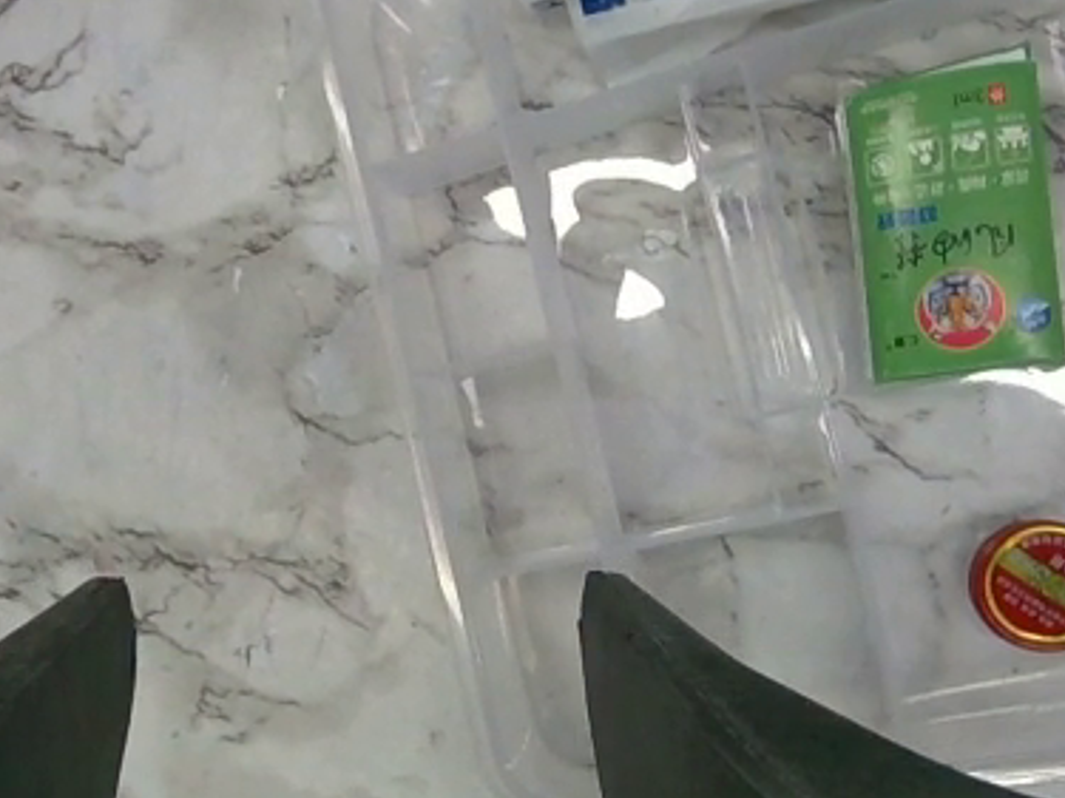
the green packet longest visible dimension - 2.2 inches
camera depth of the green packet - 8.1 inches
